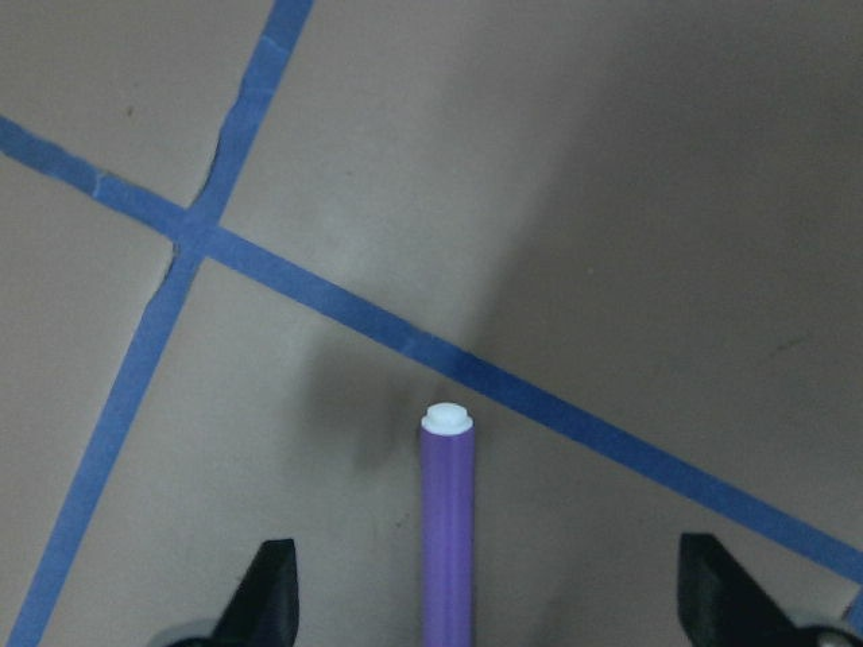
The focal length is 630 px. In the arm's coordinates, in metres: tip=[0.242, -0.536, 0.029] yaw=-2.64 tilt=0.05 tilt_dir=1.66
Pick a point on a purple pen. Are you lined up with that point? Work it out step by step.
Purple pen: at (448, 425)
Going straight down, the gripper lands at: (478, 496)
Error right in the image ≈ -0.008 m
Error up in the image ≈ 0.024 m
Image right, in the arm's axes = (cos(yaw), sin(yaw)) = (cos(-2.64), sin(-2.64)) = (-0.877, -0.481)
Image up, in the arm's axes = (-sin(yaw), cos(yaw)) = (0.481, -0.877)
Move = error right × image right + error up × image up = -0.008 × (-0.877, -0.481) + 0.024 × (0.481, -0.877) = (0.019, -0.017) m
Goal = tip + move = (0.242, -0.536) + (0.019, -0.017) = (0.261, -0.553) m
Length of the move = √(0.019² + (-0.017)²) = 0.025 m
Lined up (within 0.02 m)? 0.025 ≥ 0.02, so no
